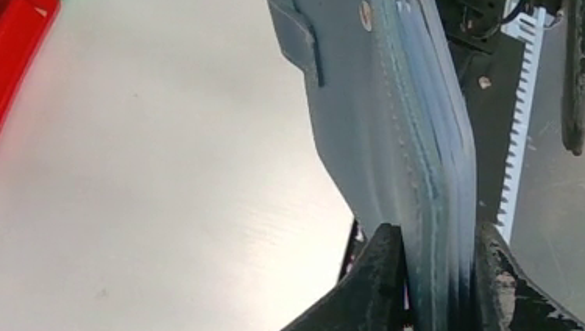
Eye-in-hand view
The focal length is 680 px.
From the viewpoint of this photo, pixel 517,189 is 21.6 inches away.
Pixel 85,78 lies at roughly 19.4 inches from the camera.
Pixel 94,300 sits 17.8 inches from the camera.
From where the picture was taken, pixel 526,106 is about 22.8 inches away.
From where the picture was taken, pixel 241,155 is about 19.8 inches away.
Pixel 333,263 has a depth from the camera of 19.5 inches.
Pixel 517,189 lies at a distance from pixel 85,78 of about 13.3 inches.
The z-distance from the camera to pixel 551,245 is 21.3 inches.
